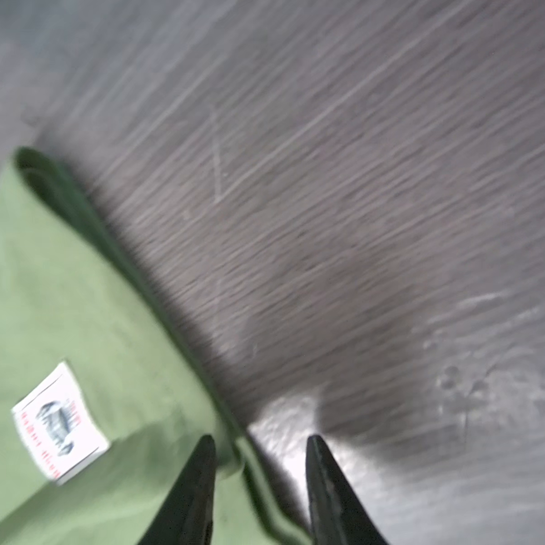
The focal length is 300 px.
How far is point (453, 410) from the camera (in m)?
0.089
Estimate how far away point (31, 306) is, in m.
0.123
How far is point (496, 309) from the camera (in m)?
0.082
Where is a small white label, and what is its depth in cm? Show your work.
Pixel: (62, 438)
Opposite edges: (35, 388), (84, 467)
Size in pixels = sqrt((84 - 35)^2 + (467 - 388)^2) = 93 px
Actual size: about 3.9 cm
Distance from the camera = focal length * actual size / size in pixels = 300 * 3.9 / 93 = 12.6 cm
